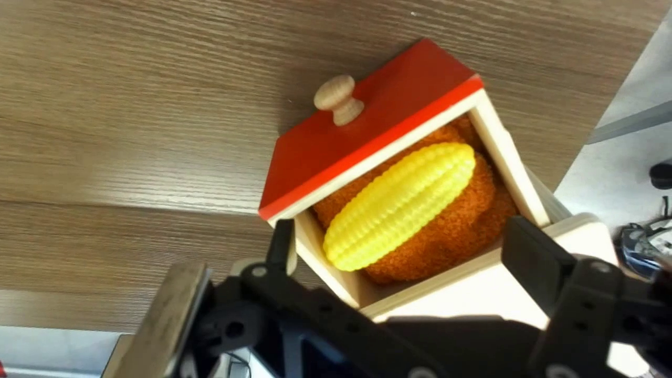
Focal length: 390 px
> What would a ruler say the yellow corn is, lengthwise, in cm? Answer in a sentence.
Based on the photo, the length of the yellow corn is estimated at 9.3 cm.
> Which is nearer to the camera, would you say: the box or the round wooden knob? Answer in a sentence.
Comparing the box with the round wooden knob, the nearer to the camera is the box.
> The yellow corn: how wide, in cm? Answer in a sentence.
Edge to edge, the yellow corn spans 3.3 cm.
